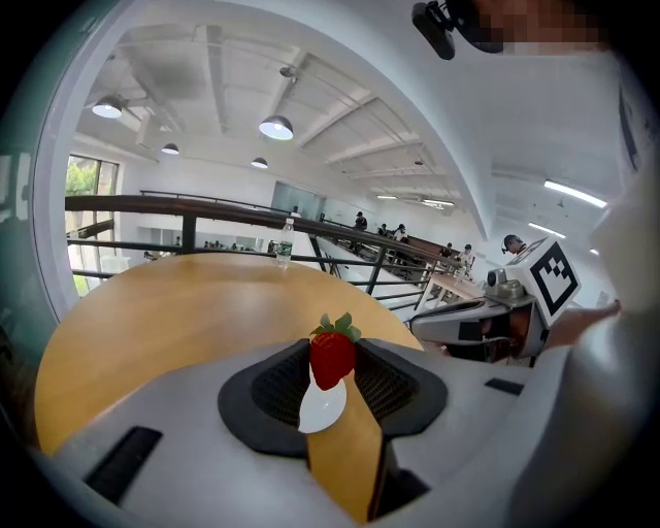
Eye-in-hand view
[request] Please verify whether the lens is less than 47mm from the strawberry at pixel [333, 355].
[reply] No
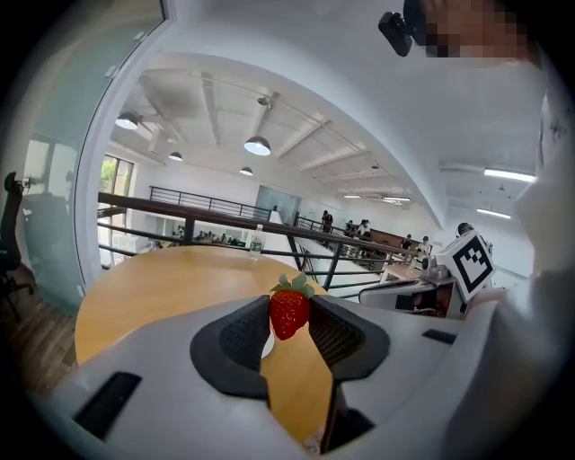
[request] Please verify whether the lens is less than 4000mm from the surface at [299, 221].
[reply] No
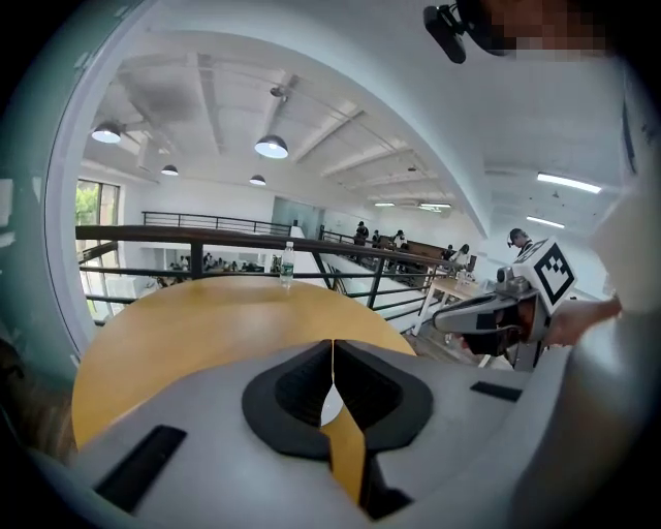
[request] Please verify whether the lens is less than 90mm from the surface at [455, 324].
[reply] No
